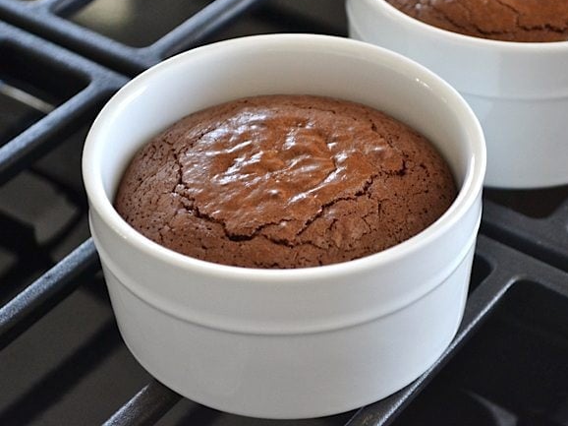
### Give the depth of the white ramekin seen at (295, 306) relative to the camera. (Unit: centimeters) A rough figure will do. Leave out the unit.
39

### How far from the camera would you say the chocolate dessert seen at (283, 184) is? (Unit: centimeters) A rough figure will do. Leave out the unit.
42

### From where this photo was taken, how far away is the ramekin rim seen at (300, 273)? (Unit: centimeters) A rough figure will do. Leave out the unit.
38

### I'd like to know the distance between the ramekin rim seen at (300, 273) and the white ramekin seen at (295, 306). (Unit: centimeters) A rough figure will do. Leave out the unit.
1

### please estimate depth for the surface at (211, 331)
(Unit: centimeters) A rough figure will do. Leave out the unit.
40

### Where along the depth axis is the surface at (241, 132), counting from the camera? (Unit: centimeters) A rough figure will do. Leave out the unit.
44

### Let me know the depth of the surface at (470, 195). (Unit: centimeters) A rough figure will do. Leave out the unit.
41

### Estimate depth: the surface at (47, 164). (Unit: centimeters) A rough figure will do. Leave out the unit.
51

